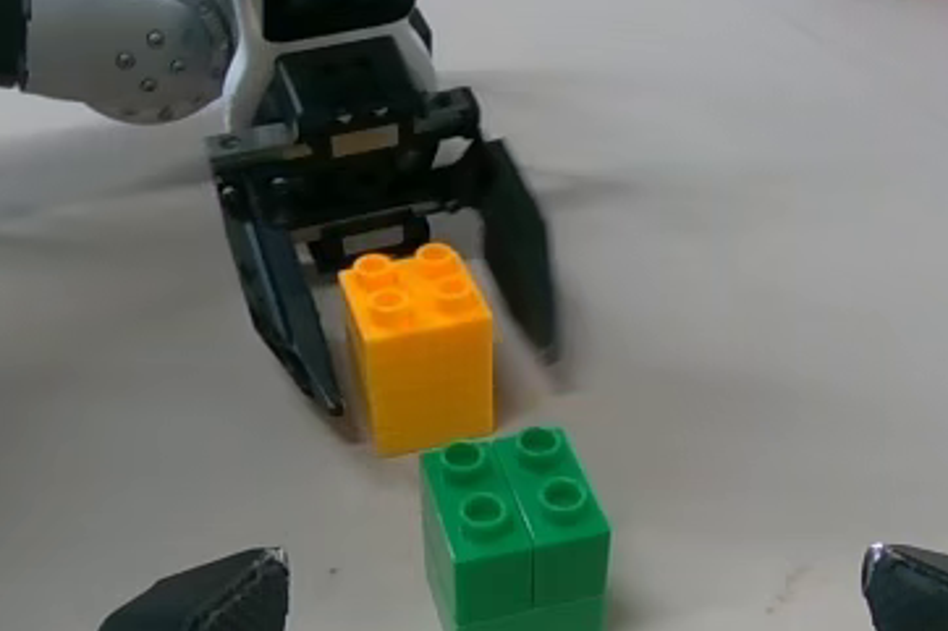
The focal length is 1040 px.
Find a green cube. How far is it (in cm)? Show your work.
Position in the image: (564, 519)
Edges: (537, 426), (581, 599)
Span in pixels = √((581 − 537)² + (599 − 426)²) = 179 px
Real span ≈ 3.5 cm
Distance from the camera = focal length × real span ÷ span in pixels = 1040 × 3.5 ÷ 179 = 20.3 cm
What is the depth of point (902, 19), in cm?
46.0
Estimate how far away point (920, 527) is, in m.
0.24
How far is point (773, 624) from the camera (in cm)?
21.8
